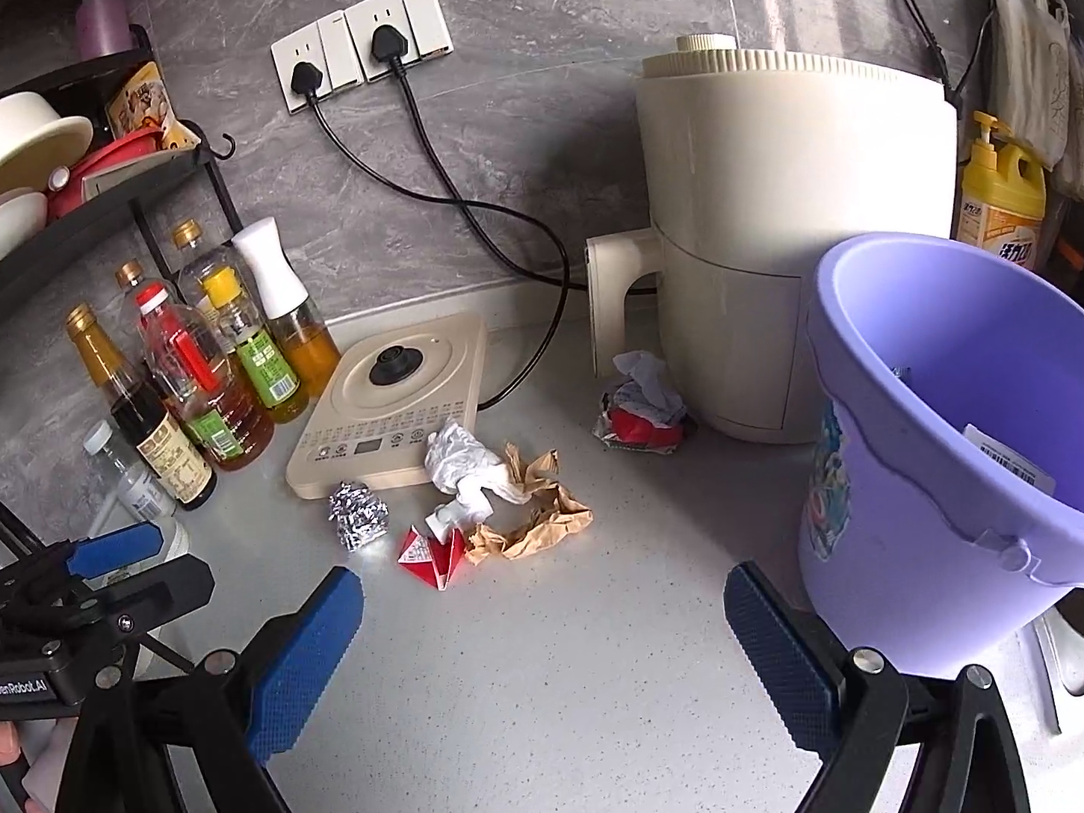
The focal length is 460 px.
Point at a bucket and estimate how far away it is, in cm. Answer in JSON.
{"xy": [921, 542], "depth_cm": 10.4}
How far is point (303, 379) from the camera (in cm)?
46.5
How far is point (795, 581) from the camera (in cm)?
22.5
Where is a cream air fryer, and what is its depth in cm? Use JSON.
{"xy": [775, 157], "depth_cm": 16.7}
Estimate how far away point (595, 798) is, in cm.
16.8
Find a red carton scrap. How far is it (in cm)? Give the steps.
Pixel: (427, 558)
Endpoints: (408, 533), (458, 567)
Size in pixels = √((458 − 408)² + (567 − 533)²) = 60 px
True size ≈ 3.8 cm
Depth = focal length × true size / size in pixels = 460 × 3.8 / 60 = 29.1 cm
